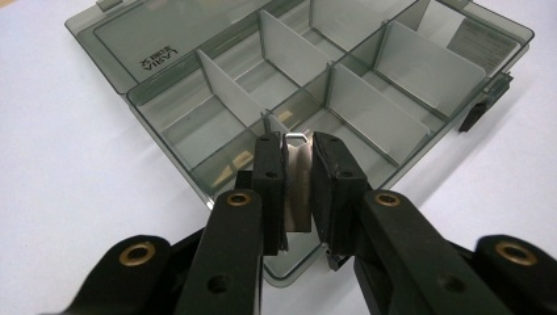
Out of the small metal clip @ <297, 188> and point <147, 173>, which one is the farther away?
point <147, 173>
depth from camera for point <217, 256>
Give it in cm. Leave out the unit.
5
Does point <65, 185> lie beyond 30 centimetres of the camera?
no
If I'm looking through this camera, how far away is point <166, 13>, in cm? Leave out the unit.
24
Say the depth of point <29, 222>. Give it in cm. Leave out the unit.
17
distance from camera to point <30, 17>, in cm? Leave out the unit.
25
